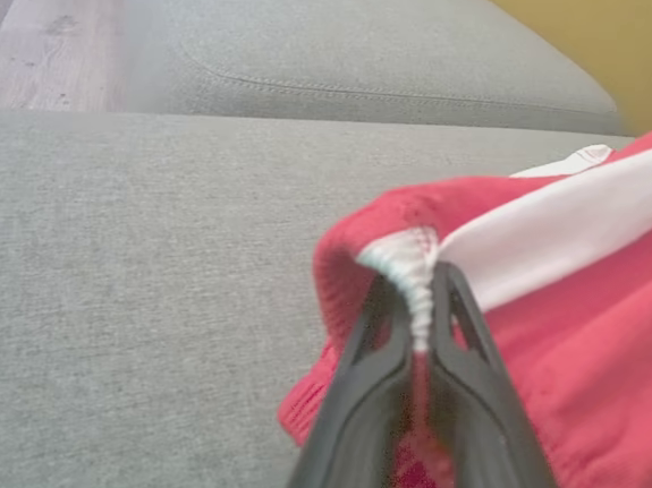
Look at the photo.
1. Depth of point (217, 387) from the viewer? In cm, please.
17.8 centimetres.
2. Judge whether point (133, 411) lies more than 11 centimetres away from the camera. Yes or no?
Yes.
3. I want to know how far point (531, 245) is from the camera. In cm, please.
12.4 centimetres.
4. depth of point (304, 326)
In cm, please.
20.2 centimetres.
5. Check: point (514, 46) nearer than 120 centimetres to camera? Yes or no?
Yes.
